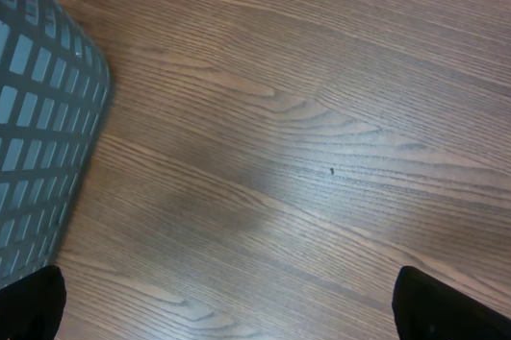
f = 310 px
the grey basket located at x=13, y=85 left-right offset from the gripper axis ... left 15 cm
the grey basket vert. offset from the tool axis, wrist cam ... up 3 cm
approach-axis distance from the fingertips to the grey basket ... 15 cm
